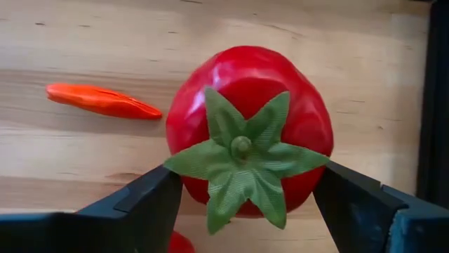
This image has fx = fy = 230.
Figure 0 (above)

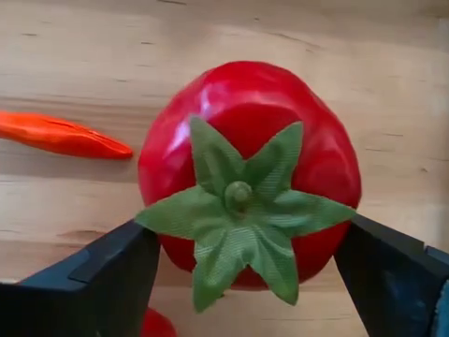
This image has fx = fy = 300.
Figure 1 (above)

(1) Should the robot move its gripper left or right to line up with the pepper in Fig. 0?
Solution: left
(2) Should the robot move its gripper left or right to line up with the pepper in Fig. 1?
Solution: left
